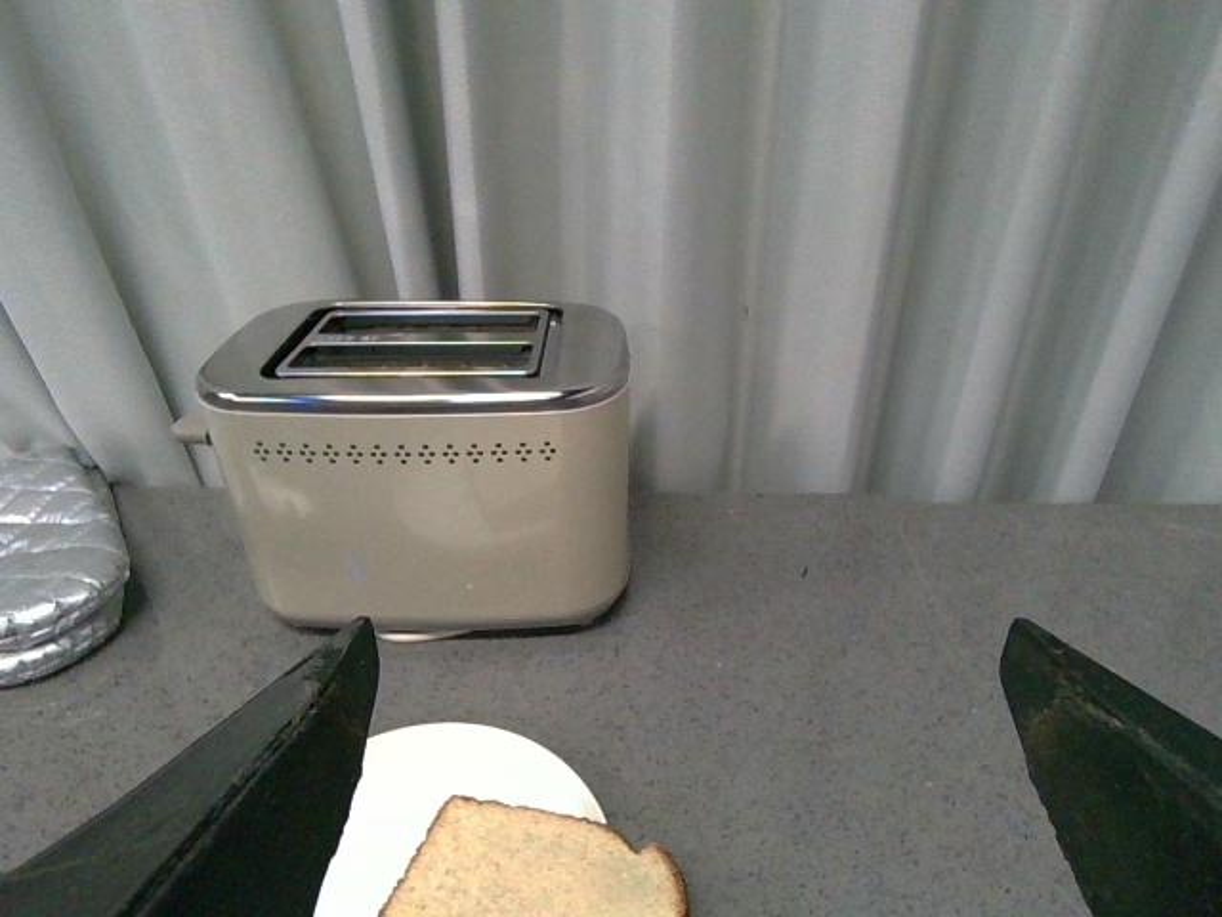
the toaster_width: 23.6 cm
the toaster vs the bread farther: The toaster
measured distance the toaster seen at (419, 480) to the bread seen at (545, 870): 21.0 cm
